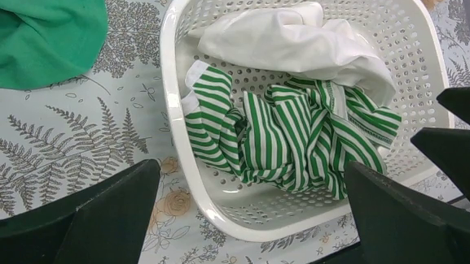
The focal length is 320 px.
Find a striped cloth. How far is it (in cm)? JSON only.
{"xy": [292, 139], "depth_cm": 28.6}
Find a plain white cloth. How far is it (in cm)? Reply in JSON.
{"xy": [290, 40], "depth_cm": 30.3}
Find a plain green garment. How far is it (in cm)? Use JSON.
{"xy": [53, 13], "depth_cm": 28.2}
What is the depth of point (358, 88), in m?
0.35
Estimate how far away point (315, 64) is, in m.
0.32
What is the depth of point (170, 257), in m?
0.32
